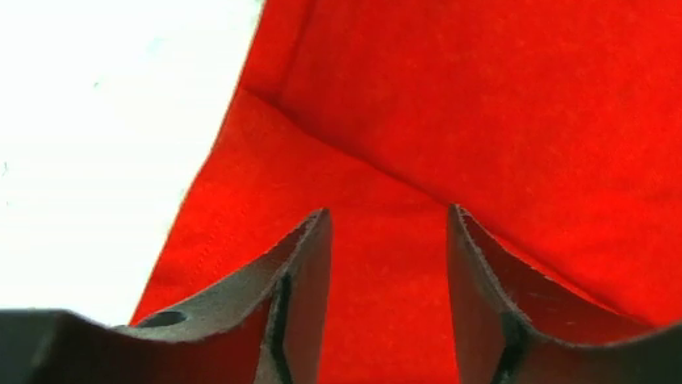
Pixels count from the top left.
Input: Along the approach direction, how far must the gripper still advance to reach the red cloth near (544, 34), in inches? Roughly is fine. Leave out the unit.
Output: 3
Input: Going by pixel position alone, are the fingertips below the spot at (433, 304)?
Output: no
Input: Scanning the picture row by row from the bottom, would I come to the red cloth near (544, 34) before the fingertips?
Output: no
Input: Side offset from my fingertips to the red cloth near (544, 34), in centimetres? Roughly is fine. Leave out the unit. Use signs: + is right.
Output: 6
